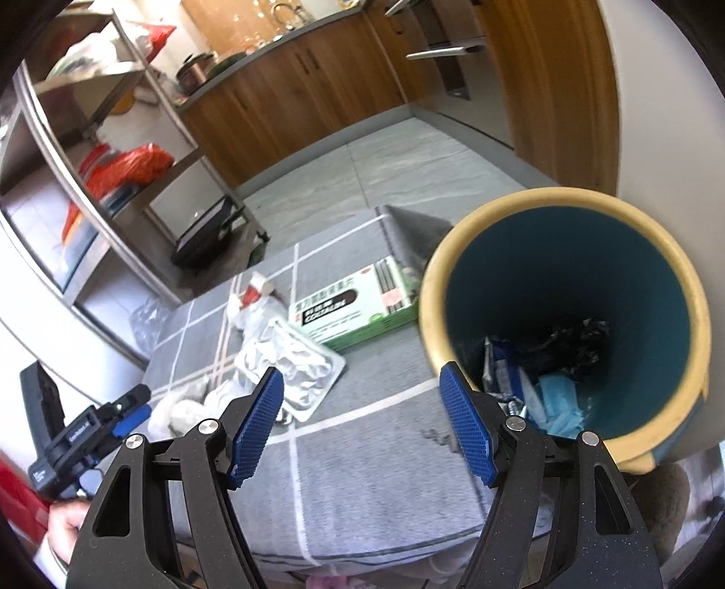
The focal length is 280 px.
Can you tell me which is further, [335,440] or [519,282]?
[519,282]

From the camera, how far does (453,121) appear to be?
873mm

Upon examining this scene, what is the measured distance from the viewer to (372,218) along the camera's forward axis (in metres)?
0.372

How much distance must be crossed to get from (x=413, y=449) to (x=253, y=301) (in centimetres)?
24.2

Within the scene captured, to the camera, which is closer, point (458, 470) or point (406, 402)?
point (458, 470)

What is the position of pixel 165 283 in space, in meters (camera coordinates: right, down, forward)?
(-0.397, -0.032, 0.455)

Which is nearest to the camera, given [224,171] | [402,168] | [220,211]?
[220,211]

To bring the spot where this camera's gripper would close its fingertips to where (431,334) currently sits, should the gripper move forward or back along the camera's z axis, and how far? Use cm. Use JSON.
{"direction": "forward", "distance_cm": 5.6}

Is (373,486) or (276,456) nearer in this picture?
(373,486)

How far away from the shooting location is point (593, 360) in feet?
0.841

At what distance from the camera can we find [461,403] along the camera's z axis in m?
0.092

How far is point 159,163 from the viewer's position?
470 millimetres

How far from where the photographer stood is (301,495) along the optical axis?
0.174 m

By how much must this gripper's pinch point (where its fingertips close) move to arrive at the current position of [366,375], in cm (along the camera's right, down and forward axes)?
(0.2, 2.7, 9.7)

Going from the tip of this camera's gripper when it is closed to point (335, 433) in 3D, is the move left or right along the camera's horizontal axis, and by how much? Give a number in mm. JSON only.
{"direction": "left", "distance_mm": 24}

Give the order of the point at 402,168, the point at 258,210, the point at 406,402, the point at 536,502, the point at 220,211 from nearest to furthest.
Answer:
the point at 536,502, the point at 406,402, the point at 220,211, the point at 402,168, the point at 258,210

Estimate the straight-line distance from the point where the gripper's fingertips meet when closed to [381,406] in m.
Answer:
0.087

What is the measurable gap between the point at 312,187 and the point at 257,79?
2.551 ft

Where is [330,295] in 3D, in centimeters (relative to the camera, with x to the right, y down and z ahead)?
(-3.4, -0.4, 28.0)

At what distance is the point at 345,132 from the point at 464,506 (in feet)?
5.580

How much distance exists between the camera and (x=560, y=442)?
0.065 meters

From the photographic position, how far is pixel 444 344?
17.8cm

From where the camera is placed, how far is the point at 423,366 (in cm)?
20.8

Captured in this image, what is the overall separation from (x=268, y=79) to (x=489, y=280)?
1.590 m

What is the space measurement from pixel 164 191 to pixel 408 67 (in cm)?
122.3

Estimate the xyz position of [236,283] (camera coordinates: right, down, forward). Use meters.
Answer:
(-0.211, -0.025, 0.427)

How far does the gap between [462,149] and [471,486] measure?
106.6 cm
